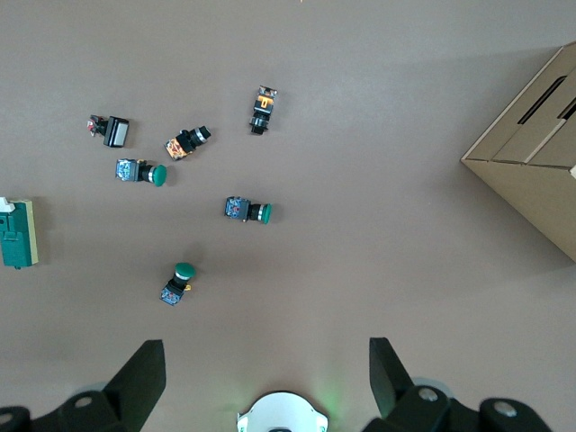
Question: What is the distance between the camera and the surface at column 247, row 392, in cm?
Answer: 72.3 cm or so.

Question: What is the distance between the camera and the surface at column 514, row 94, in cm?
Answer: 59.2 cm or so.

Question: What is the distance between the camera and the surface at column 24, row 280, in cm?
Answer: 67.5 cm or so.

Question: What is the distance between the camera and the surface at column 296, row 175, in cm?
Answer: 62.6 cm or so.

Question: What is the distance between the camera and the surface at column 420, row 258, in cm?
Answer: 65.7 cm or so.

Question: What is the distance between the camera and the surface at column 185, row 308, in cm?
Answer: 68.5 cm or so.

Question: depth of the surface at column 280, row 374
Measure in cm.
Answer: About 71.4 cm from the camera.

